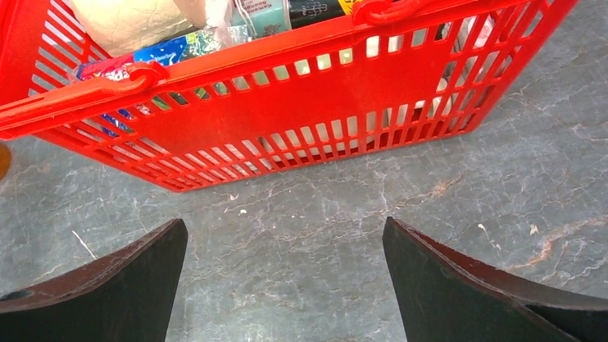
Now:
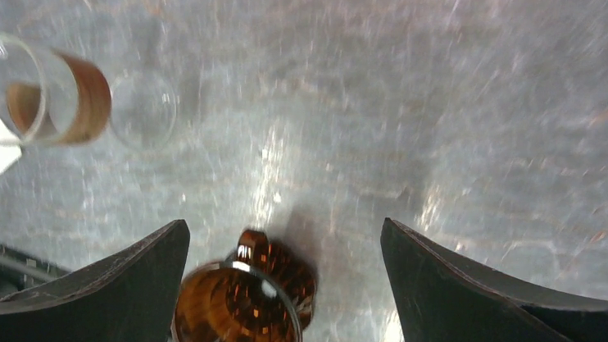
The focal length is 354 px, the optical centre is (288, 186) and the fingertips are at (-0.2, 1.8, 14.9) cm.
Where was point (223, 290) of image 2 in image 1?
out of view
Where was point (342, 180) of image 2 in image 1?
out of view
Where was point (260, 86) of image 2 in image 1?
[234, 300]
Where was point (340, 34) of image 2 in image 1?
[288, 253]
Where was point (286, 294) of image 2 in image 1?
out of view
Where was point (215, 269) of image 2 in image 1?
out of view
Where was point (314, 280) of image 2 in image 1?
out of view
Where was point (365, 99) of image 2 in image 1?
[315, 296]
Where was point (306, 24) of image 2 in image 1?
[263, 249]
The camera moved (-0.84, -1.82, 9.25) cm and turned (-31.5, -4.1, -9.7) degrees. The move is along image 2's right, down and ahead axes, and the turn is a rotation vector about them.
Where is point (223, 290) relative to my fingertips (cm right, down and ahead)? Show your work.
Same point in image 1: out of view, so can't triangulate
Depth ≈ 31.2 cm
Right of the camera ≈ -5.8 cm
Down from the camera ≈ 9.3 cm
From the fingertips = (right, down, depth) - fingertips = (-5.8, 9.3, 31.2) - (-0.2, 1.8, 14.9) = (-5.6, 7.5, 16.3) cm
Between the fingers? no
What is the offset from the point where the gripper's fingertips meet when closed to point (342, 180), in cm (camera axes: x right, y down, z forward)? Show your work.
Same point in image 1: out of view, so can't triangulate
Depth ≈ 30.5 cm
Right of the camera = (x - centre x) · depth / focal length = (342 - 288) · 30.5 / 354 = 4.7 cm
Down from the camera = (y - centre y) · depth / focal length = (180 - 186) · 30.5 / 354 = -0.5 cm
From the fingertips = (right, down, depth) - fingertips = (4.7, -0.5, 30.5) - (-0.2, 1.8, 14.9) = (4.9, -2.3, 15.6) cm
Between the fingers? no
